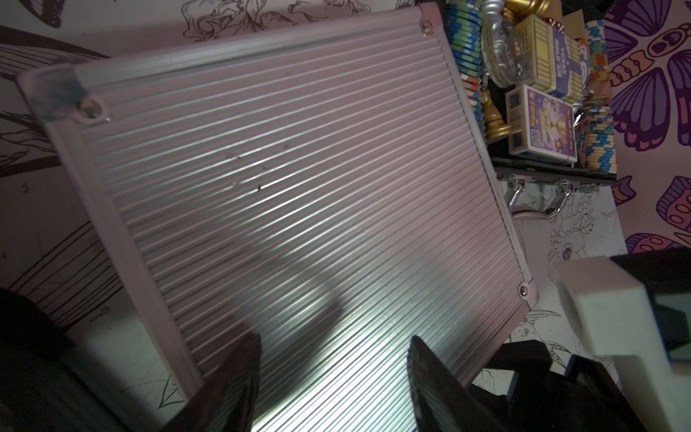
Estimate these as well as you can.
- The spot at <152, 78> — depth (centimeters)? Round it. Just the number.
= 9
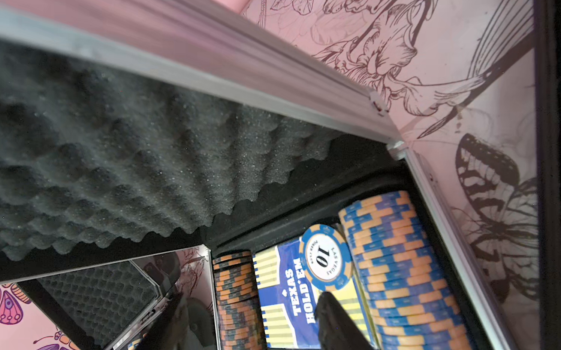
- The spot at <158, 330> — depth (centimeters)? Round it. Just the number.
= 7
